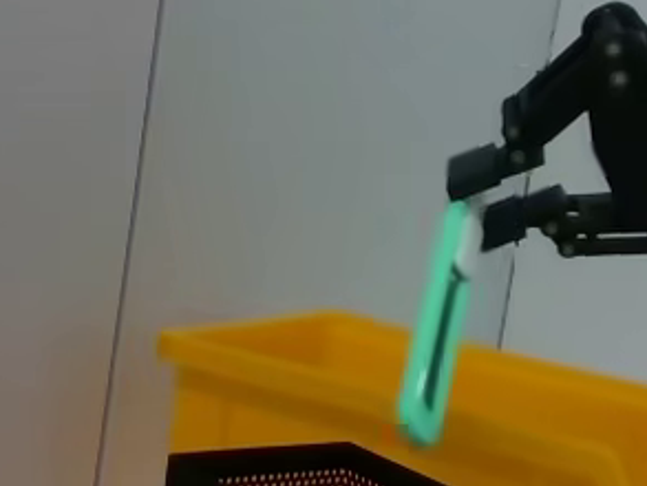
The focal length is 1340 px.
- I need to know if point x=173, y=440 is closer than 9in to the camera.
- no
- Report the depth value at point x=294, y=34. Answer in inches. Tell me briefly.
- 26.0in or so.
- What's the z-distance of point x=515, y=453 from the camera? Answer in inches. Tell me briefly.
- The depth is 17.9in.
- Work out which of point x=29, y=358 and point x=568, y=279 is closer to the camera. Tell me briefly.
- Point x=29, y=358, it seems.
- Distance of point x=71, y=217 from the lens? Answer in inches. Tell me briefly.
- Its depth is about 21.7in.
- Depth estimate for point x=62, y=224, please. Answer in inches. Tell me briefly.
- Point x=62, y=224 sits about 21.5in away.
